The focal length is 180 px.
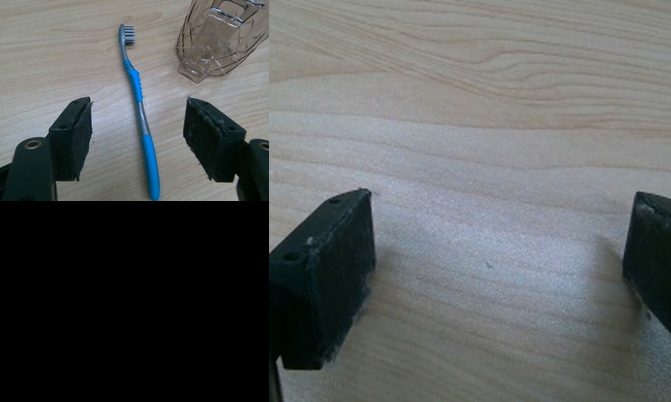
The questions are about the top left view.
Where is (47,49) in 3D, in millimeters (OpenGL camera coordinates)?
(-96, 56, -193)

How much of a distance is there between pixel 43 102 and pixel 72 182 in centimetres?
7.7

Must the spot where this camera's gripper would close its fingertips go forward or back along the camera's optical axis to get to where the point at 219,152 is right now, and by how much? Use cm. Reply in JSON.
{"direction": "back", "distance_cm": 4.0}

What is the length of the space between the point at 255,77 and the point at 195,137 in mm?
163

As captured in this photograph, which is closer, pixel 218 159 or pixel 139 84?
pixel 218 159

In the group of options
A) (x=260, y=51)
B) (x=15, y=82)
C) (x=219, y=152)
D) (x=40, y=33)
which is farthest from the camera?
(x=260, y=51)

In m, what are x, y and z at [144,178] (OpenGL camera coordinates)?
(0.007, -0.062, -0.145)

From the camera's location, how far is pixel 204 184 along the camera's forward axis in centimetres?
14.9

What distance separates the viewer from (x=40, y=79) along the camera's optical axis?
0.573 feet

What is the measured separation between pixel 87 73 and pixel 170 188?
13.0 centimetres

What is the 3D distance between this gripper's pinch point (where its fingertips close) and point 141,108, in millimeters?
49

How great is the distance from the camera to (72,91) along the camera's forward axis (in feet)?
0.567

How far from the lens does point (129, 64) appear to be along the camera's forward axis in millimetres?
186

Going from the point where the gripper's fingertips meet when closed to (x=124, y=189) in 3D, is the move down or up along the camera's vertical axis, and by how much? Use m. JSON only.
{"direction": "down", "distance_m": 0.061}

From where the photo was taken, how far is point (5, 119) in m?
0.151

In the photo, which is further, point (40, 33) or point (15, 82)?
point (40, 33)

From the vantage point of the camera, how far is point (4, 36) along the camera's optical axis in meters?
0.194

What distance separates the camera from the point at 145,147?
14.6 centimetres

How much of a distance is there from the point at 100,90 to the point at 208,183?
124 millimetres

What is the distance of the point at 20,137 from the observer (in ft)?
0.478

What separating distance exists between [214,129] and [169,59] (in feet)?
0.468

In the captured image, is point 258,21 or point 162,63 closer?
point 258,21

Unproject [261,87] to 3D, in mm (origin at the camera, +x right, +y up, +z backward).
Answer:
(135, 14, -205)

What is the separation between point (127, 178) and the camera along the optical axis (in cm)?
14.3

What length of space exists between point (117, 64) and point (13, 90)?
10.6 centimetres

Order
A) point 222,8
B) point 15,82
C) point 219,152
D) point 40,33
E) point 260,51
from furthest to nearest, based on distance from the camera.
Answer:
1. point 260,51
2. point 40,33
3. point 15,82
4. point 222,8
5. point 219,152

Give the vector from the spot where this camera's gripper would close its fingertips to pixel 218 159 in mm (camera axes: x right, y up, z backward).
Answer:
(32, -16, 39)
